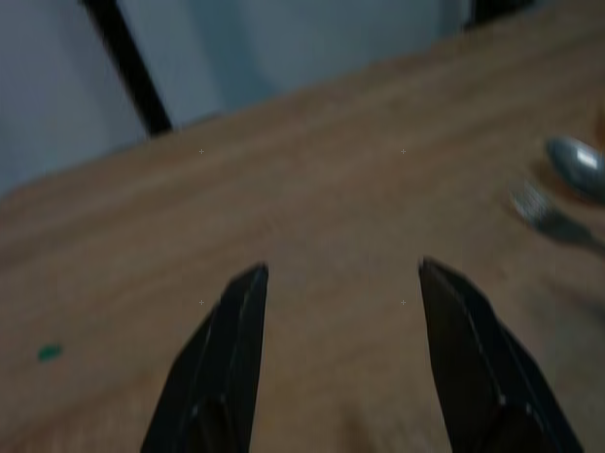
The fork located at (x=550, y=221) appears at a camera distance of 25.0 cm.
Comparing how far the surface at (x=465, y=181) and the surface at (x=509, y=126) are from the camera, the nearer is the surface at (x=465, y=181).
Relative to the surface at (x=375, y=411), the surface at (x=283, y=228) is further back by 11.4 cm.
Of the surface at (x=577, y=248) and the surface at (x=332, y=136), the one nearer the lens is the surface at (x=577, y=248).
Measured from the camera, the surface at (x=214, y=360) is 7.2 cm away.
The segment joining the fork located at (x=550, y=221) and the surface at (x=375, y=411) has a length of 16.8 cm.
